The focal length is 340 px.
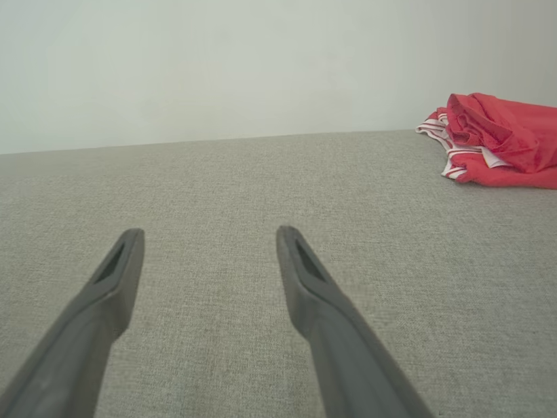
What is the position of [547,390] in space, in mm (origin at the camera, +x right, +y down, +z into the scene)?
(125, 85, 165)

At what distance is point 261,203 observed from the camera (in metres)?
0.290

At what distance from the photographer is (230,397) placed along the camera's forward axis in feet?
0.527

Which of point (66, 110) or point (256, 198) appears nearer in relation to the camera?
point (256, 198)

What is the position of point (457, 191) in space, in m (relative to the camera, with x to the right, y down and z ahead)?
(0.146, -0.014, 0.301)

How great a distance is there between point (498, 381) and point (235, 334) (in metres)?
0.132

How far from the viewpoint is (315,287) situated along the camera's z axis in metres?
0.087

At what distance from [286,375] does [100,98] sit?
0.631 meters

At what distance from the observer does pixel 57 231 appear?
0.268m

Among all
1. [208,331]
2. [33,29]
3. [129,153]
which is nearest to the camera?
[208,331]

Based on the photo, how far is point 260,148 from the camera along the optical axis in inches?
16.28

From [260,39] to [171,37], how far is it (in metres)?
0.151

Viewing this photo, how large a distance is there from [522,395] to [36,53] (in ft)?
2.601

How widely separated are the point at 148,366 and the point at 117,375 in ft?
0.058

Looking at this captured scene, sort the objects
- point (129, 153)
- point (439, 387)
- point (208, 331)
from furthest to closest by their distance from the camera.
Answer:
point (129, 153) > point (208, 331) > point (439, 387)

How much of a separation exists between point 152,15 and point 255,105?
8.84 inches

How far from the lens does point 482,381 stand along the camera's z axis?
0.553 feet

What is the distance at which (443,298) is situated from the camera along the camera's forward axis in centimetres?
20.8

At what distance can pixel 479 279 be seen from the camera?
8.63 inches

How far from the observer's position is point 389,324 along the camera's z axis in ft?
0.637

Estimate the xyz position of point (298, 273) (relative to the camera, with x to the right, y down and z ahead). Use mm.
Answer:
(5, 17, 91)

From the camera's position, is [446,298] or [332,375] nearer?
[332,375]

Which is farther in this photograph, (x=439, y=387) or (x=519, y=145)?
(x=519, y=145)
